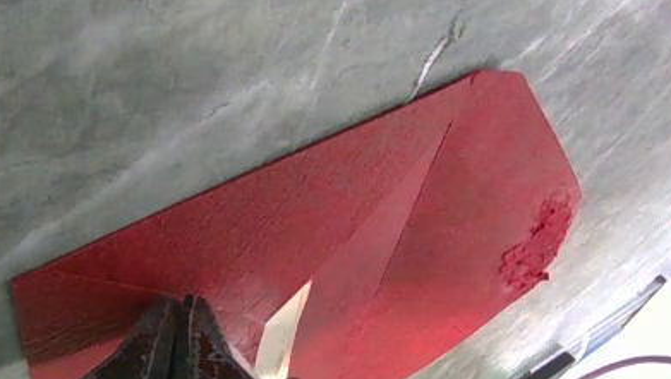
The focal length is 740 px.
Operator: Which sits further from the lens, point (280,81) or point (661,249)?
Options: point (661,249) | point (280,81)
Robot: point (661,249)
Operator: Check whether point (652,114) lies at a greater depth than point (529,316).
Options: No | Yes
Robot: No
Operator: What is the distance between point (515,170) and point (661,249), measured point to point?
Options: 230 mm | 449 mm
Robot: 449 mm
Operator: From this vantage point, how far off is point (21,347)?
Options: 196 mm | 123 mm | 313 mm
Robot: 123 mm
